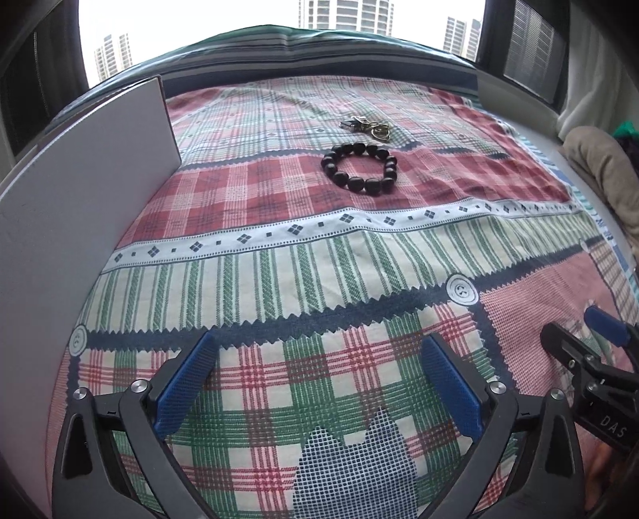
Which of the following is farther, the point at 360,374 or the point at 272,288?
the point at 272,288

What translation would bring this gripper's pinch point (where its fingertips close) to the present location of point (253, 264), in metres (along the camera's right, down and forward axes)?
(-0.036, -0.035, 0.007)

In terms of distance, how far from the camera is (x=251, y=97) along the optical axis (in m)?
0.33

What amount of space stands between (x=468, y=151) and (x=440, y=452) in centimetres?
30.4

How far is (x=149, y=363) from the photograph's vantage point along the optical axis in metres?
0.10

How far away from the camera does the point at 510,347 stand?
3.99 inches

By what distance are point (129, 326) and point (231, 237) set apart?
0.09 meters

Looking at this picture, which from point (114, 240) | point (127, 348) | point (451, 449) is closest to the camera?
point (451, 449)

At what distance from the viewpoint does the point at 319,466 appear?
0.248 feet

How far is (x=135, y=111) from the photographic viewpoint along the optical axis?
125 mm

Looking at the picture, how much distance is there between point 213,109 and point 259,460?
42.9 centimetres

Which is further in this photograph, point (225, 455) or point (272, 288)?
point (272, 288)

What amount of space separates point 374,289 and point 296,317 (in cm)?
4.3

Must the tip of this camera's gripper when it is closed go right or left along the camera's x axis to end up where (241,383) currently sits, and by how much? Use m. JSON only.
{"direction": "left", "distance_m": 0.034}

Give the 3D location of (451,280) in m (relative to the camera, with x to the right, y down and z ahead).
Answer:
(0.079, 0.009, 0.131)

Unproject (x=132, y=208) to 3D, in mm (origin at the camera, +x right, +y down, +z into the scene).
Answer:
(-150, -45, 155)

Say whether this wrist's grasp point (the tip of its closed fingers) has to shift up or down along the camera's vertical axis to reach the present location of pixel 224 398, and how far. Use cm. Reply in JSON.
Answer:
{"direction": "down", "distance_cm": 2.5}

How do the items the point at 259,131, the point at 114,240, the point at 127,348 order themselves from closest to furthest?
the point at 127,348 < the point at 114,240 < the point at 259,131

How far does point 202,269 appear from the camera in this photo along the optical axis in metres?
0.13

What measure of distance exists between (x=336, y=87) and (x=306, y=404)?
48.7 centimetres

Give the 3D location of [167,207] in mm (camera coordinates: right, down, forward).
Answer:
(-119, -45, 166)

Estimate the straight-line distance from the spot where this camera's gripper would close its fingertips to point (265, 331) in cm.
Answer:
3.0

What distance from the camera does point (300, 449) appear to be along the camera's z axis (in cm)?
8.1

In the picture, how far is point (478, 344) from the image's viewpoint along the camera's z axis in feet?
0.34

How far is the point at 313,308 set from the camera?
121 millimetres

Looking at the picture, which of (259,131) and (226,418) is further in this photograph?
(259,131)

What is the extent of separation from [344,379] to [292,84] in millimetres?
478
